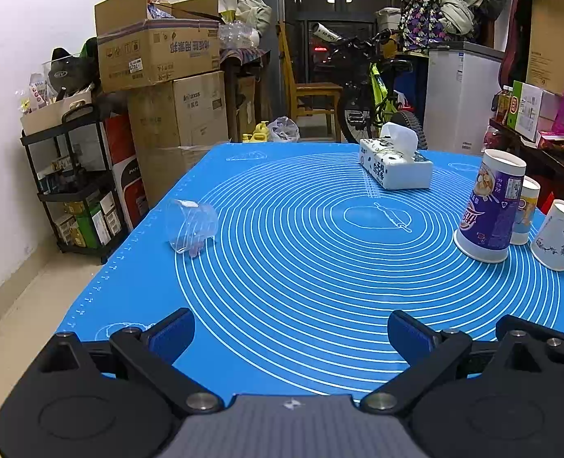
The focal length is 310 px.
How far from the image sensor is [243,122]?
5.409 feet

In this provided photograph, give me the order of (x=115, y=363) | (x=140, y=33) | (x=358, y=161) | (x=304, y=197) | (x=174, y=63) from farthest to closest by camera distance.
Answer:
(x=174, y=63), (x=140, y=33), (x=358, y=161), (x=304, y=197), (x=115, y=363)

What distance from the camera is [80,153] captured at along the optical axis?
1.03 m

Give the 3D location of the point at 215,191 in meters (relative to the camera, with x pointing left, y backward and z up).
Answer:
(0.109, -0.490, 0.061)

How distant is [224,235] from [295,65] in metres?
2.90

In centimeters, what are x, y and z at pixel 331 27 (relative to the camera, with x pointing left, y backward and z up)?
(-47.1, -256.4, 203.2)

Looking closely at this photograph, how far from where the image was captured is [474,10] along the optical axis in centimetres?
133.3

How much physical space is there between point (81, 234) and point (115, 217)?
0.16 m

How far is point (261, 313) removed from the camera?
0.27 meters

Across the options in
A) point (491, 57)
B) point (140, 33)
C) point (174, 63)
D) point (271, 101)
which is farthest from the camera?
point (271, 101)

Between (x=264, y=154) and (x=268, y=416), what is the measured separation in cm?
61.4

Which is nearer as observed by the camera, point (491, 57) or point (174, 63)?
point (174, 63)

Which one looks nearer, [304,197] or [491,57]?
[304,197]

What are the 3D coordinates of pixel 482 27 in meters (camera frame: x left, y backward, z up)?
(-1.389, -1.451, 1.450)

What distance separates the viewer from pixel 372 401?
0.188ft

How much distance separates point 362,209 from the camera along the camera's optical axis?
423mm

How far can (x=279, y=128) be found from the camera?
190.3cm

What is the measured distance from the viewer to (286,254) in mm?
341

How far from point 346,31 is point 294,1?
62.2 centimetres

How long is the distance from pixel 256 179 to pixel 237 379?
367 millimetres

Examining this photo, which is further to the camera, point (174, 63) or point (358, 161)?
point (174, 63)

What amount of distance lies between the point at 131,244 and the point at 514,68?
1.50 meters

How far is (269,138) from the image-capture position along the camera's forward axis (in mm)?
1835
